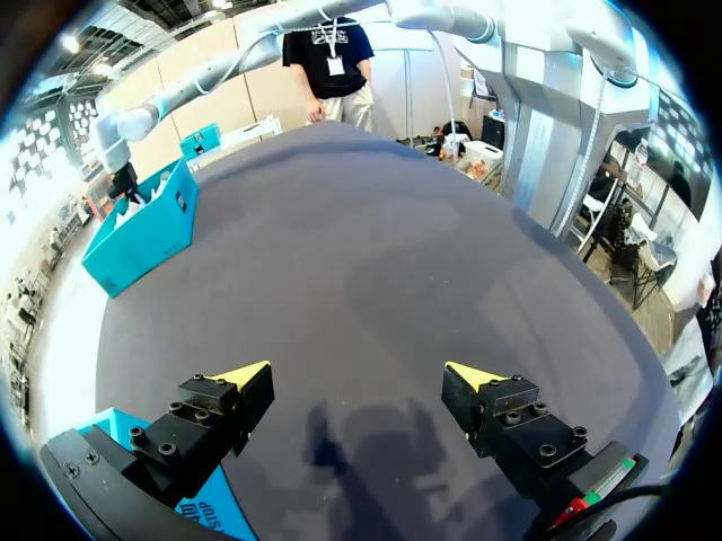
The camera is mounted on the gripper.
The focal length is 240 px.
Of the point at <396, 274> and the point at <317, 437>, the more remote from the camera is the point at <396, 274>.
The vector from the point at <443, 446> to the point at <443, 266> has a length of 24 centimetres.
The segment joining the point at <241, 263> and the point at <396, 274> has a length of 26 centimetres.
The point at <158, 272> has a depth from the camera of 39 centimetres.
The point at <176, 311> is at a depth of 32 centimetres.
Measured from the camera, the point at <443, 266> is 33 centimetres away.
Between the point at <158, 272> and the point at <176, 311>, the distance is 17 centimetres.
Between the point at <241, 263> and the point at <443, 446>, the greater distance from the camera belongs to the point at <241, 263>.
